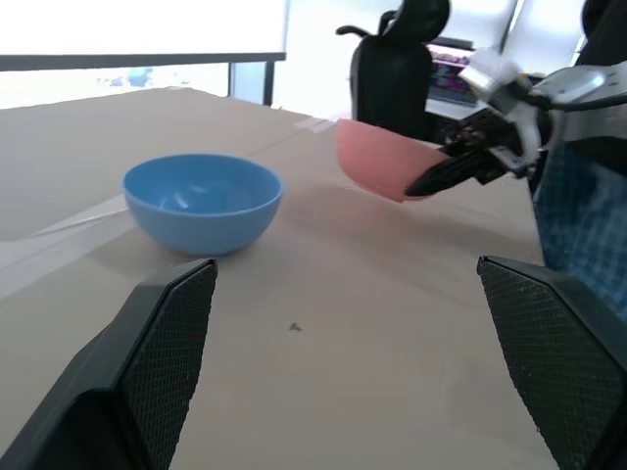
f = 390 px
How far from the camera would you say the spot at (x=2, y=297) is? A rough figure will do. 0.26 m
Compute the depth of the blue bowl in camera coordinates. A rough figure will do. 0.37 m
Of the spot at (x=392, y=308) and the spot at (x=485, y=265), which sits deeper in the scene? The spot at (x=392, y=308)
